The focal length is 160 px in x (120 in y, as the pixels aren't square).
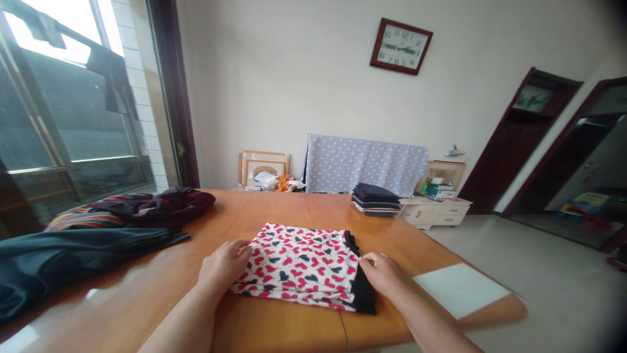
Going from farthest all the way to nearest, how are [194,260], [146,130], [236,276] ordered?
[146,130], [194,260], [236,276]

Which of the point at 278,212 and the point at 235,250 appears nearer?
the point at 235,250

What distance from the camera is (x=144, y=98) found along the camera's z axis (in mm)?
1091

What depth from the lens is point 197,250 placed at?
1.452ft

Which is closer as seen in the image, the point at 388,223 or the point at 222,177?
the point at 388,223

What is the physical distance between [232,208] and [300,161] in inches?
39.10

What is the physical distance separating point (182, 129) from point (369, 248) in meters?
1.61

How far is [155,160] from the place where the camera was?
1.31 m

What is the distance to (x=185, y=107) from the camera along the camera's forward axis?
3.747 feet

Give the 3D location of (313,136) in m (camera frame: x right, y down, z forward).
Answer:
(-0.011, -0.515, 1.353)

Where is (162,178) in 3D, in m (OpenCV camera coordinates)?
(-1.353, -0.035, 1.388)

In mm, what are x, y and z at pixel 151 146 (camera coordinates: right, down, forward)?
(-1300, -368, 1248)

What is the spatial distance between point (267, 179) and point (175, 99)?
3.246ft

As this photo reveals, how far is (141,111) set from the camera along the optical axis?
1145 millimetres

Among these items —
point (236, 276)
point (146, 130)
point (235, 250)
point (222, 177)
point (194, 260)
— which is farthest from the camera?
point (222, 177)

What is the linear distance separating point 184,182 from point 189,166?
188 millimetres

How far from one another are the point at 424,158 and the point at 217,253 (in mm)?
2065

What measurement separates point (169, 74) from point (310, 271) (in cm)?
161.3

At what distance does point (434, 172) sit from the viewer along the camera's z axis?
214.2cm

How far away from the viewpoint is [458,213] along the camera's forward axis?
80.13 inches

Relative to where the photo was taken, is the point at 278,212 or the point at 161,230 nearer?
the point at 161,230

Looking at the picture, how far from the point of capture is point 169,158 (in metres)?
1.26

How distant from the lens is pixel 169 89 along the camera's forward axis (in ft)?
3.35
